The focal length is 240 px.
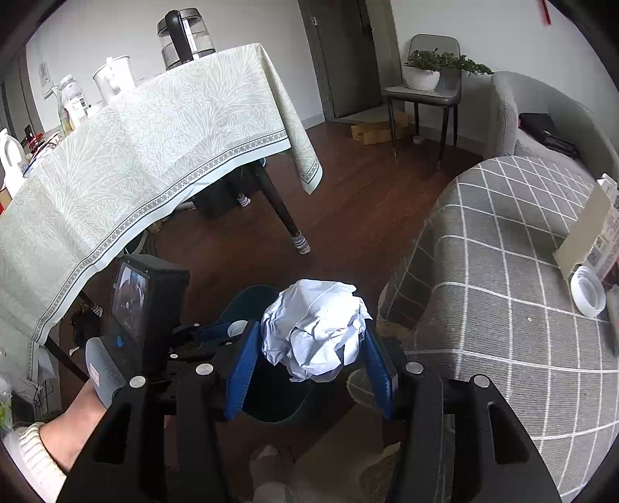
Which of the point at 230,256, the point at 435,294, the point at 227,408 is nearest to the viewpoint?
the point at 227,408

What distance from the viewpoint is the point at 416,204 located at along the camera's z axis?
3.176ft

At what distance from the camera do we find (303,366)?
0.310 feet

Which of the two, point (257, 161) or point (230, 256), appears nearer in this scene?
point (257, 161)

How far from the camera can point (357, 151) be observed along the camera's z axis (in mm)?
1455

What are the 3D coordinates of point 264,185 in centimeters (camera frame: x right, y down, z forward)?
(-13.4, -22.9, 68.4)

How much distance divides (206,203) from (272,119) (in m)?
0.784

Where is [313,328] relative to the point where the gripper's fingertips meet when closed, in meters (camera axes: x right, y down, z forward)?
(0.001, -0.007, -0.027)

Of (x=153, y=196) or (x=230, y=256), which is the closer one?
(x=153, y=196)

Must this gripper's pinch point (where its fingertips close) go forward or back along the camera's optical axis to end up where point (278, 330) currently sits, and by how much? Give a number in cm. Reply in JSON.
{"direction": "back", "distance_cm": 2.0}

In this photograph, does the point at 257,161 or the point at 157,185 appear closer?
the point at 157,185

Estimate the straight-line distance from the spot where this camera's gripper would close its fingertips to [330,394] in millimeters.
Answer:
523

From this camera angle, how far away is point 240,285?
33.97 inches

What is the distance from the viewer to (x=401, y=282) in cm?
24.3

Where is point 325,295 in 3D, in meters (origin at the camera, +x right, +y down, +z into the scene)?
(0.008, 0.017, 0.116)

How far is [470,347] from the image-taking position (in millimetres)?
95

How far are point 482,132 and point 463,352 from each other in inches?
65.75

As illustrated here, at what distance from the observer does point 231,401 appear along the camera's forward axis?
0.224ft

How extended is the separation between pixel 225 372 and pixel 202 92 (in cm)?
51.3

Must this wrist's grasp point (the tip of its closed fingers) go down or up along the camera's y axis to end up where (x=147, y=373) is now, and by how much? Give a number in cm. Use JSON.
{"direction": "down", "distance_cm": 3.9}

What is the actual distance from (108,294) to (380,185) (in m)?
1.626

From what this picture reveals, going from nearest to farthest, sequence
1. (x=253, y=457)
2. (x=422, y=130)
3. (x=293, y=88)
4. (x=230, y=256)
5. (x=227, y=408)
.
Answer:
(x=227, y=408) < (x=253, y=457) < (x=230, y=256) < (x=422, y=130) < (x=293, y=88)

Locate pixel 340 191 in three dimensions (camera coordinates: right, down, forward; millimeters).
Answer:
(156, -344, 1143)

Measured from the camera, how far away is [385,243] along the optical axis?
0.856 metres

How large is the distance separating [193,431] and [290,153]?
615 mm

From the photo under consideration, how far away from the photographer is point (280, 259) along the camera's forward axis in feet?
2.987

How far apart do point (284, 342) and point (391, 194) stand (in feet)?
3.576
